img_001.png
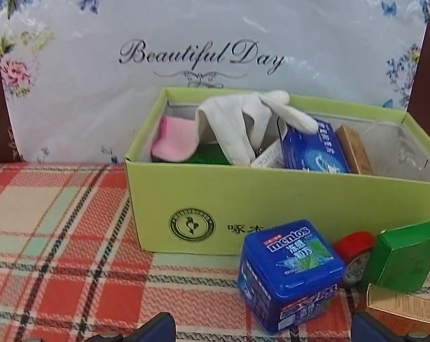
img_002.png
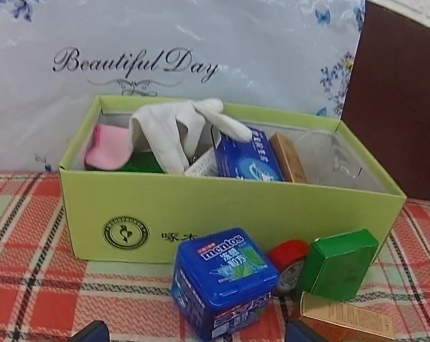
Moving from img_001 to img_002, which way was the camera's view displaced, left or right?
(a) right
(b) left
a
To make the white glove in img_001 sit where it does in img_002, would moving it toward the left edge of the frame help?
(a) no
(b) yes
b
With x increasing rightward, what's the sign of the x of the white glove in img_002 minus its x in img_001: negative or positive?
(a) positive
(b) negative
b
